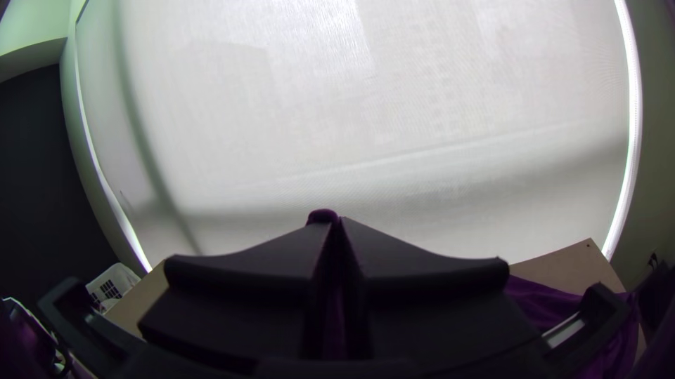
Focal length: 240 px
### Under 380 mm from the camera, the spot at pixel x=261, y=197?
Nope.

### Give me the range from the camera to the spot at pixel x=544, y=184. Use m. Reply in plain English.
The spot at pixel x=544, y=184 has a depth from the camera of 0.350 m.

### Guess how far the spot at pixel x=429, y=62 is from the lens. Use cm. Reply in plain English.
The z-distance from the camera to the spot at pixel x=429, y=62 is 34.3 cm.

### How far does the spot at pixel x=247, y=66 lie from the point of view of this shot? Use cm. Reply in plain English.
The range from the camera to the spot at pixel x=247, y=66 is 41.4 cm.

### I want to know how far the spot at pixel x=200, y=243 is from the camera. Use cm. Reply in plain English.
The estimated depth of the spot at pixel x=200, y=243 from the camera is 65.1 cm.

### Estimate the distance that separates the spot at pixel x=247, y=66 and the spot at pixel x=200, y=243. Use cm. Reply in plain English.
The distance of the spot at pixel x=247, y=66 from the spot at pixel x=200, y=243 is about 57.2 cm.

